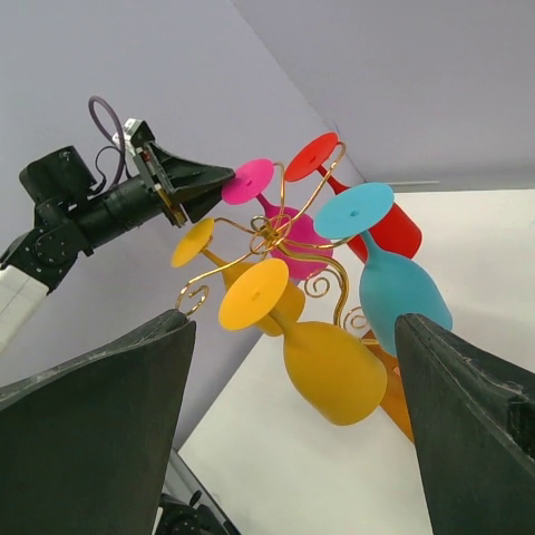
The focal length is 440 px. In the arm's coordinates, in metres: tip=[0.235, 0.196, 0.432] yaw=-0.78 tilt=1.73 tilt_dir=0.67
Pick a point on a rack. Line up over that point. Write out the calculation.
Rack: at (281, 239)
Where the gripper would land: below the image
Gap right in the image ~ -0.108 m
Gap up in the image ~ 0.273 m
Image right, in the arm's axes = (cos(yaw), sin(yaw)) = (cos(-0.78), sin(-0.78)) = (0.711, -0.703)
Image up, in the arm's axes = (-sin(yaw), cos(yaw)) = (0.703, 0.711)
Move = gap right * image right + gap up * image up = -0.108 * (0.711, -0.703) + 0.273 * (0.703, 0.711) = (0.115, 0.270) m
Target = tip + move = (0.235, 0.196) + (0.115, 0.270) = (0.350, 0.466) m
Distance to move = sqrt(0.115**2 + 0.270**2) = 0.293 m
Lined up before moving (within 0.02 m)? 0.293 >= 0.02, so no
